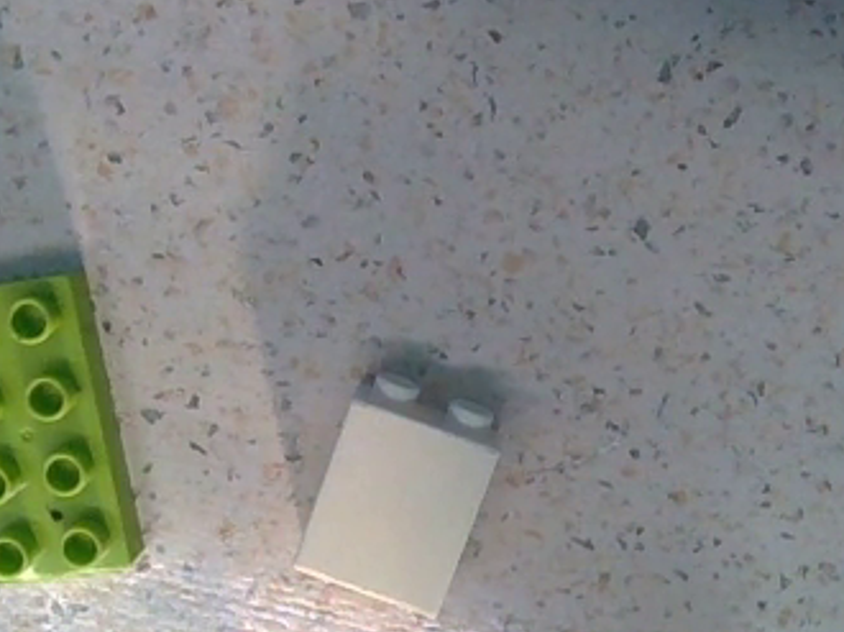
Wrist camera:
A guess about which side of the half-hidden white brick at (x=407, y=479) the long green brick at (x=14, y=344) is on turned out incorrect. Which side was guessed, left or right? right
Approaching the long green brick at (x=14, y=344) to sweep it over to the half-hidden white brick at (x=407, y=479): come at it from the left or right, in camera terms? left
